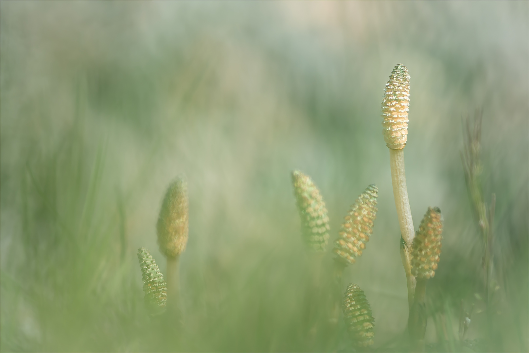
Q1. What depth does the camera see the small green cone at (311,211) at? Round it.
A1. approximately 17 cm

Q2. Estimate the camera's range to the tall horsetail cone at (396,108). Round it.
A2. approximately 19 cm

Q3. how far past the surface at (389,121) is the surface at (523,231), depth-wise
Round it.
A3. approximately 7 cm

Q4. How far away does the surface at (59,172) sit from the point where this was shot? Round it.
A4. approximately 18 cm

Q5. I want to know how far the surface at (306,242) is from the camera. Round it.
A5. approximately 18 cm

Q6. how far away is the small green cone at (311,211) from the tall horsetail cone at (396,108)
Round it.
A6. approximately 5 cm

